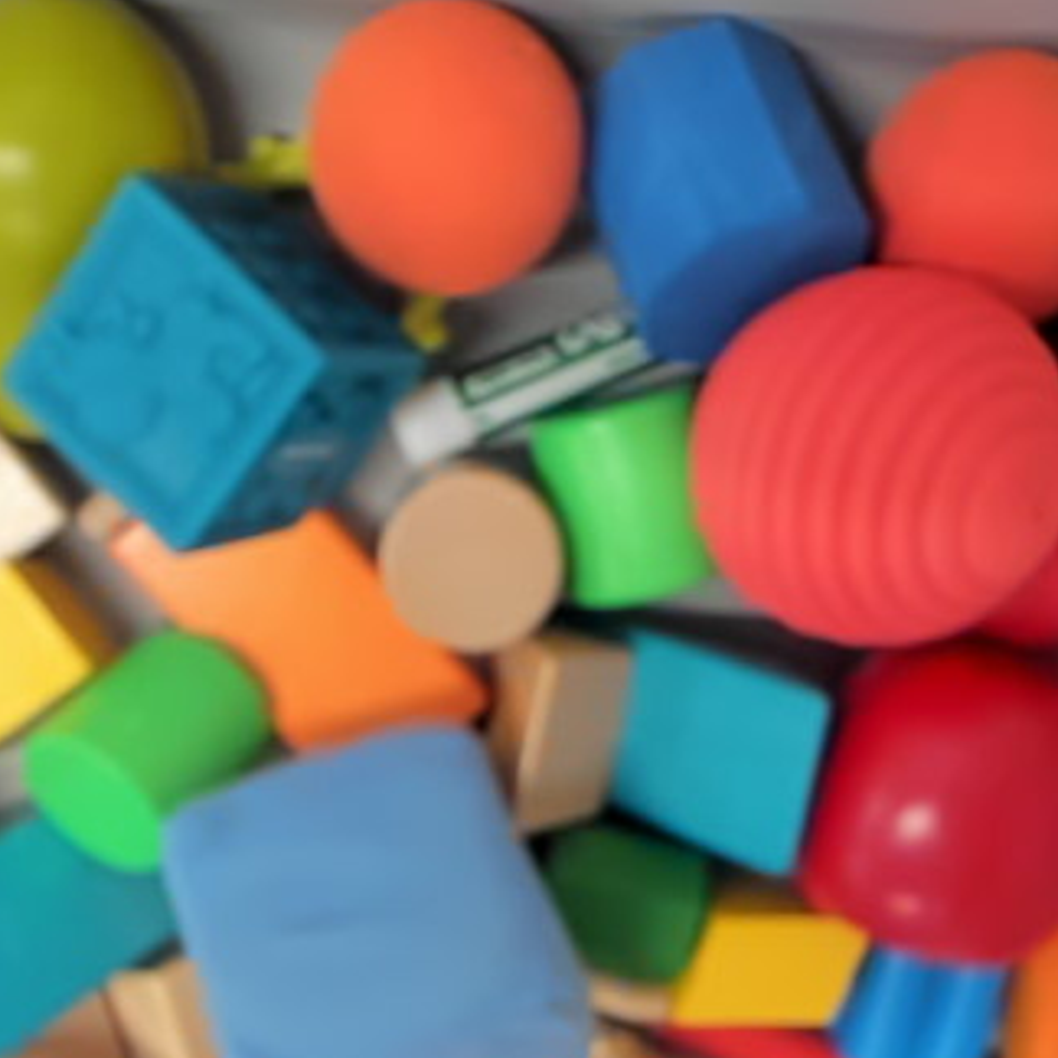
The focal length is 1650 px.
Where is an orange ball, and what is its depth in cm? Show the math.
Pixel: (448, 115)
Edge pixels: (311, 146), (582, 146)
Apparent size = 582 - 311 = 271 px
True size ~ 5.7 cm
Distance = focal length * true size / apparent size = 1650 * 5.7 / 271 = 34.7 cm
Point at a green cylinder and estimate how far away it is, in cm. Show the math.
Pixel: (168, 723)
Edge pixels: (65, 830), (230, 654)
Apparent size = sqrt((230 - 65)**2 + (830 - 654)**2) = 241 px
True size ~ 5.8 cm
Distance = focal length * true size / apparent size = 1650 * 5.8 / 241 = 39.7 cm
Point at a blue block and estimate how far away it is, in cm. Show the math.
Pixel: (377, 942)
Edge pixels: (208, 994), (540, 883)
Apparent size = sqrt((540 - 208)**2 + (994 - 883)**2) = 350 px
True size ~ 7.4 cm
Distance = focal length * true size / apparent size = 1650 * 7.4 / 350 = 34.9 cm
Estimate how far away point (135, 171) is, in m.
0.346
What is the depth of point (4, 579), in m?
0.388
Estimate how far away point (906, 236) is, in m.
0.365
